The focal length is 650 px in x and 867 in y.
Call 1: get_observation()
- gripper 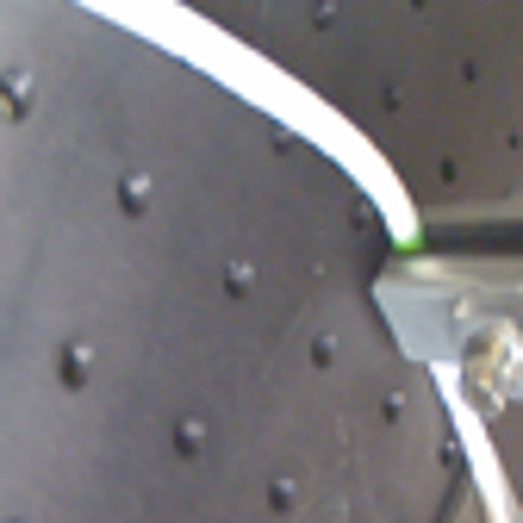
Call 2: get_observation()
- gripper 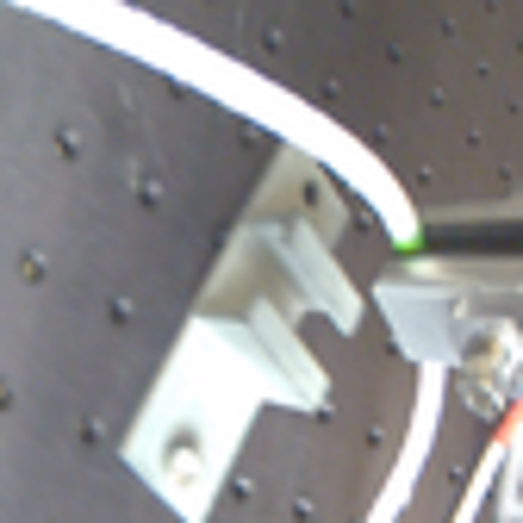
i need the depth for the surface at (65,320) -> 0.163 m
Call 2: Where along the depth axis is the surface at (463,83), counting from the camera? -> 0.261 m
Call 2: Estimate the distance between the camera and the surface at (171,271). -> 0.181 m
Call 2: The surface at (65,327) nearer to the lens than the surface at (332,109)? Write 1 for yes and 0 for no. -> 1
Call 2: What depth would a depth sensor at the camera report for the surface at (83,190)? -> 0.166 m
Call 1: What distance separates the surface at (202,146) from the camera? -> 0.125 m
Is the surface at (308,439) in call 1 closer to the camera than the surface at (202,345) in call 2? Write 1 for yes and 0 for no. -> 1
